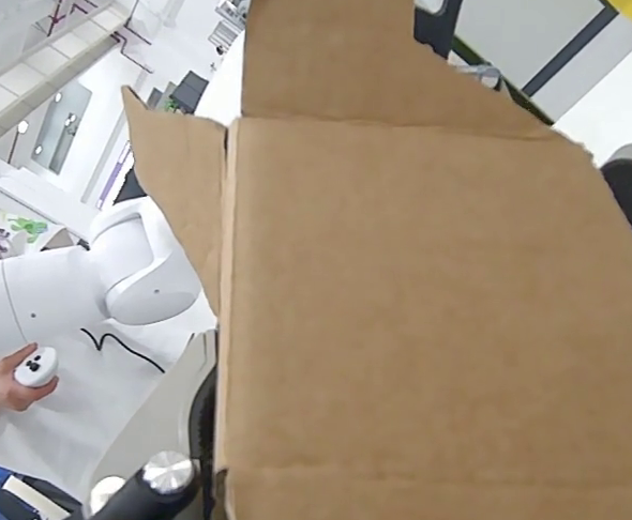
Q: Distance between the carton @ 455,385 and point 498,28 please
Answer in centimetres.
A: Around 141.2 cm, point to point.
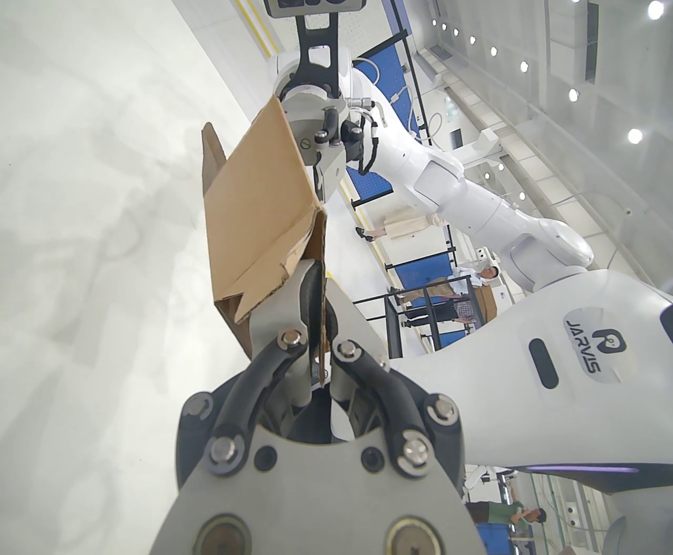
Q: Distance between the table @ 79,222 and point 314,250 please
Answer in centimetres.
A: Around 25.6 cm, point to point.
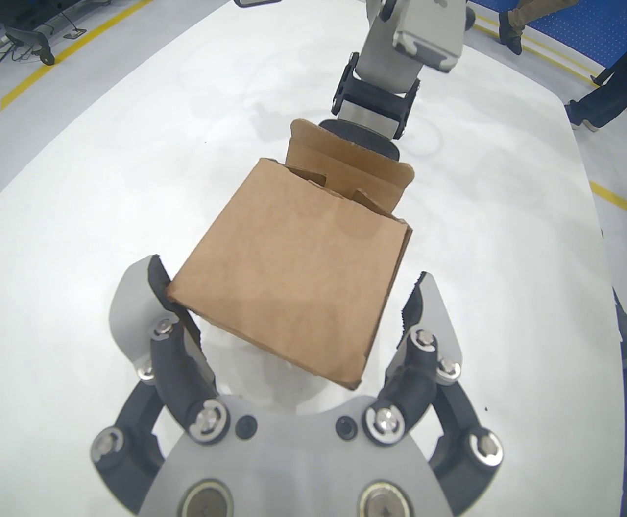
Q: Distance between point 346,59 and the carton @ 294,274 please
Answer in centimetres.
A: Around 35.5 cm, point to point.
